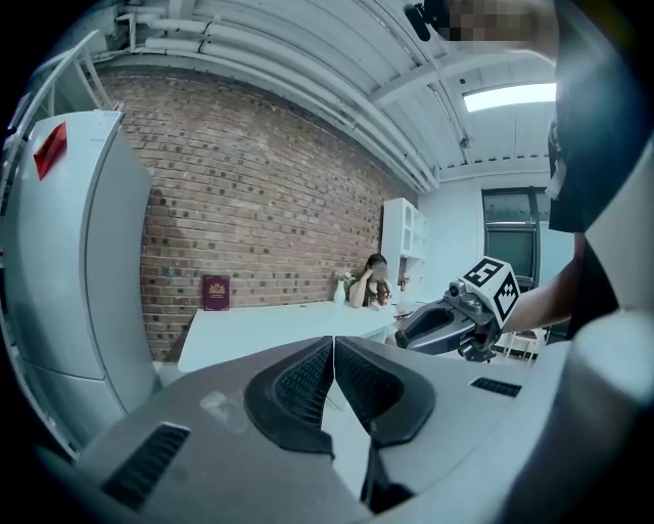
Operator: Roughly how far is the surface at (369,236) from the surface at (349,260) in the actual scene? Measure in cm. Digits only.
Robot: 41.2
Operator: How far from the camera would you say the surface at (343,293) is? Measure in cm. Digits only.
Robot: 138.3
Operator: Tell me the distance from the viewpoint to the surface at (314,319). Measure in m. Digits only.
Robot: 0.962
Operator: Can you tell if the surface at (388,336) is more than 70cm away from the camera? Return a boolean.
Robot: True
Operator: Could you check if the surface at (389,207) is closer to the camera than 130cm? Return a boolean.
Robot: False
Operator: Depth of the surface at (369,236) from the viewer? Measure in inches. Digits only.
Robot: 69.5
